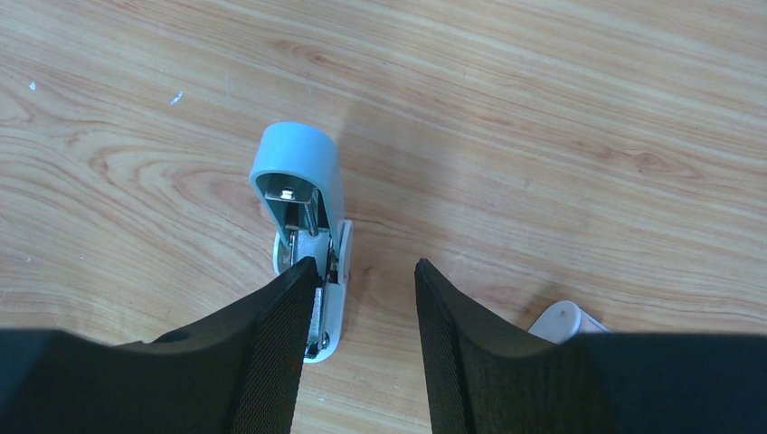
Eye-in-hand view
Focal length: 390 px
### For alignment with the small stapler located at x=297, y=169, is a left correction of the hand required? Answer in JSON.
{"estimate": true}

